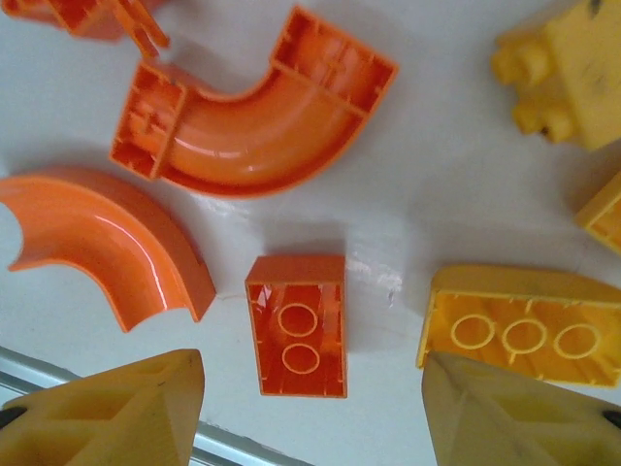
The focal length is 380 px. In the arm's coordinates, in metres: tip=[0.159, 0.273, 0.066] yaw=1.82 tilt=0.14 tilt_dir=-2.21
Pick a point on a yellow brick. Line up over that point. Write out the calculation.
Yellow brick: pixel (525, 326)
Going straight down, the gripper lands at: (322, 300)
Error right in the image ≈ 0.064 m
Error up in the image ≈ -0.005 m
Image right, in the arm's axes = (cos(yaw), sin(yaw)) = (cos(1.82), sin(1.82)) = (-0.247, 0.969)
Image up, in the arm's axes = (-sin(yaw), cos(yaw)) = (-0.969, -0.247)
Move = error right · image right + error up · image up = 0.064 · (-0.247, 0.969) + (-0.005) · (-0.969, -0.247) = (-0.011, 0.063) m
Target = tip + move = (0.159, 0.273) + (-0.011, 0.063) = (0.148, 0.336) m
Distance to move = √((-0.011)² + 0.063²) = 0.064 m
Lined up before the move (within 0.02 m)? 0.064 ≥ 0.02, so no
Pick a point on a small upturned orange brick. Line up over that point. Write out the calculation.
Small upturned orange brick: pixel (295, 326)
Going straight down, the gripper lands at: (322, 300)
Error right in the image ≈ -0.009 m
Error up in the image ≈ -0.010 m
Image right, in the arm's axes = (cos(yaw), sin(yaw)) = (cos(1.82), sin(1.82)) = (-0.247, 0.969)
Image up, in the arm's axes = (-sin(yaw), cos(yaw)) = (-0.969, -0.247)
Move = error right · image right + error up · image up = -0.009 · (-0.247, 0.969) + (-0.010) · (-0.969, -0.247) = (0.012, -0.006) m
Target = tip + move = (0.159, 0.273) + (0.012, -0.006) = (0.171, 0.267) m
Distance to move = √(0.012² + (-0.006)²) = 0.013 m
Lined up before the move (within 0.02 m)? 0.013 < 0.02, so yes
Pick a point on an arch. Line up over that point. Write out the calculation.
Arch: pixel (106, 243)
Going straight down, the gripper lands at: (322, 300)
Error right in the image ≈ -0.078 m
Error up in the image ≈ 0.014 m
Image right, in the arm's axes = (cos(yaw), sin(yaw)) = (cos(1.82), sin(1.82)) = (-0.247, 0.969)
Image up, in the arm's axes = (-sin(yaw), cos(yaw)) = (-0.969, -0.247)
Move = error right · image right + error up · image up = -0.078 · (-0.247, 0.969) + 0.014 · (-0.969, -0.247) = (0.006, -0.079) m
Target = tip + move = (0.159, 0.273) + (0.006, -0.079) = (0.165, 0.194) m
Distance to move = √(0.006² + (-0.079)²) = 0.079 m
Lined up before the move (within 0.02 m)? 0.079 ≥ 0.02, so no
